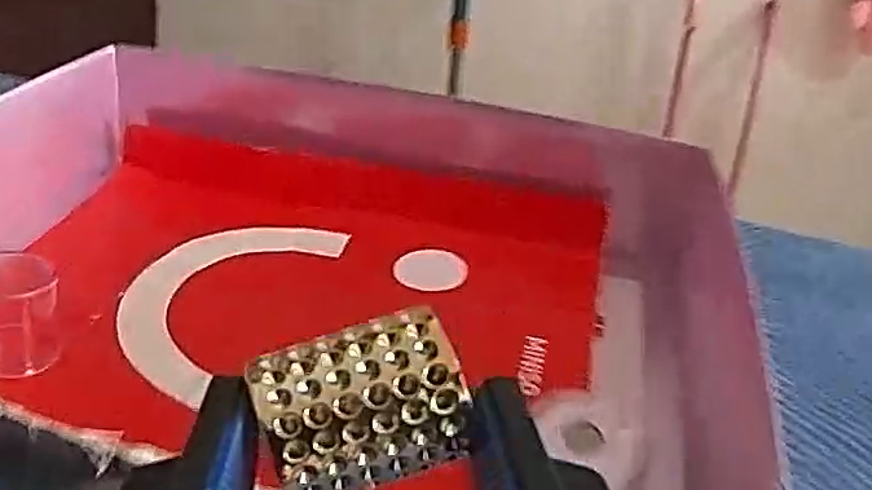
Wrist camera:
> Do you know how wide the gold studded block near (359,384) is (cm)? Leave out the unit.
3.0
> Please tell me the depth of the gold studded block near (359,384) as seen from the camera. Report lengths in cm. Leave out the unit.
11.1
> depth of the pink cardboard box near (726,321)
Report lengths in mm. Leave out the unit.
250
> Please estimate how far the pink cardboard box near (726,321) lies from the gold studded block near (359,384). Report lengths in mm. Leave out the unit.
188
